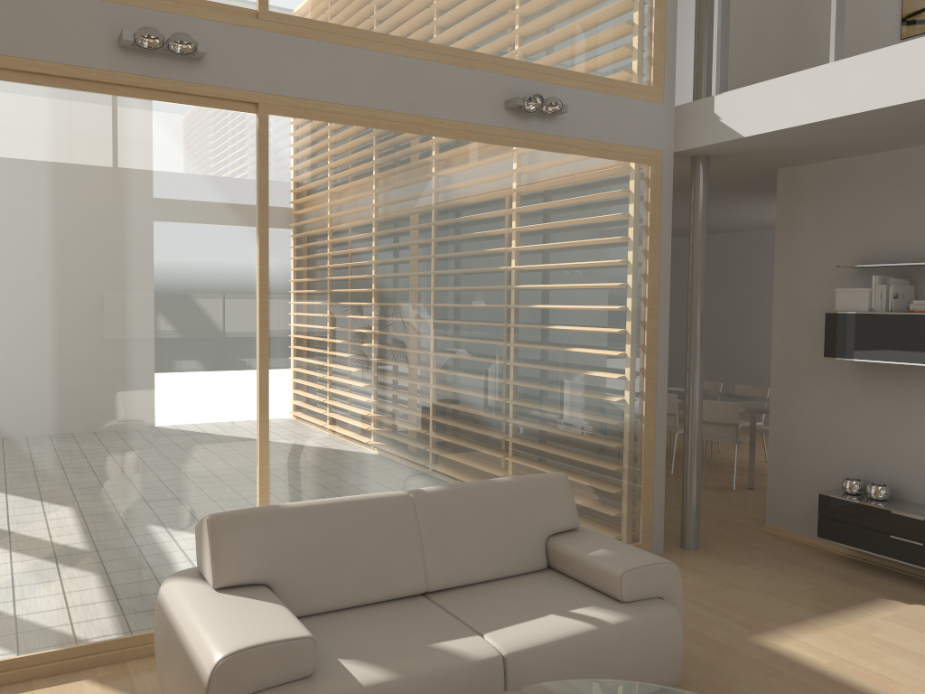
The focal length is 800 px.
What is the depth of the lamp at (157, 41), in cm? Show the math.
Opposite edges: (119, 35), (205, 48)
Actual span ≈ 39.1 cm
Span in the image = sqrt((205 - 119)^2 + (48 - 35)^2) = 87 px
Depth = focal length * actual span / span in the image = 800 * 39.1 / 87 = 359.5 cm
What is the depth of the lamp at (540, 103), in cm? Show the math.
Opposite edges: (505, 101), (567, 107)
Actual span ≈ 36.3 cm
Span in the image = sqrt((567 - 505)^2 + (107 - 101)^2) = 62 px
Depth = focal length * actual span / span in the image = 800 * 36.3 / 62 = 468.4 cm
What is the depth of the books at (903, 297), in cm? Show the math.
Opposite edges: (902, 285), (902, 312)
Actual span ≈ 17.1 cm
Span in the image = 312 - 285 = 27 px
Depth = focal length * actual span / span in the image = 800 * 17.1 / 27 = 506.7 cm
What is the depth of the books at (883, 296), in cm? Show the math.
Opposite edges: (884, 275), (884, 312)
Actual span ≈ 23.0 cm
Span in the image = 312 - 275 = 37 px
Depth = focal length * actual span / span in the image = 800 * 23.0 / 37 = 497.3 cm
